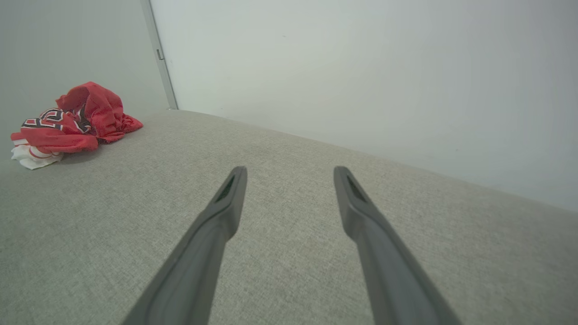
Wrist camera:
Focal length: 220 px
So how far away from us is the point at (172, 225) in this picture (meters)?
0.209 m.
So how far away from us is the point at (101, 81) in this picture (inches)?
27.4 in.
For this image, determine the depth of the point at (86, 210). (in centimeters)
22.8 cm.
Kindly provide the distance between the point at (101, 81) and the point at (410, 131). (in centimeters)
92.1 cm.
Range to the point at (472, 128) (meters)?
0.409 m.
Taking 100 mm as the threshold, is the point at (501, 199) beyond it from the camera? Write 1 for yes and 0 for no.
1
